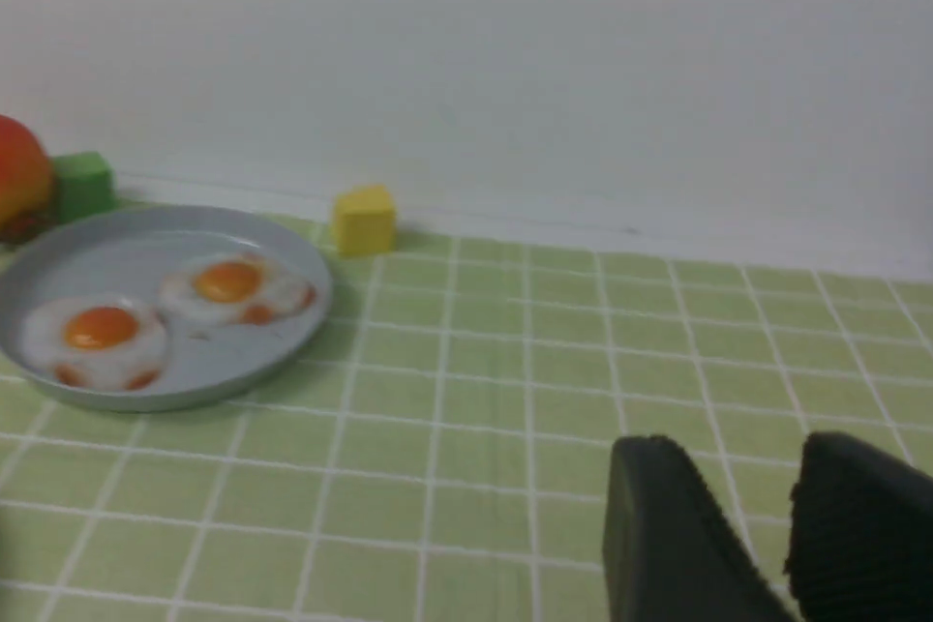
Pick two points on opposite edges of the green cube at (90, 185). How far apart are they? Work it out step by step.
Actual span ≈ 3.4 cm
Edges: (57, 190), (112, 182)
Apparent span = √((112 − 57)² + (190 − 182)²) = 56 px
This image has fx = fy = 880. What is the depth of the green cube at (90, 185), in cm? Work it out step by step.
Distance = focal length × actual span / apparent span = 880 × 3.4 / 56 = 53.4 cm
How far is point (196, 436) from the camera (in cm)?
42.4
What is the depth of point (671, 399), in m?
0.467
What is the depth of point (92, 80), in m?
0.605
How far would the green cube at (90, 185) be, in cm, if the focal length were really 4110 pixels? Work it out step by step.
Distance = focal length × actual span / apparent span = 4110 × 3.4 / 56 = 249.5 cm
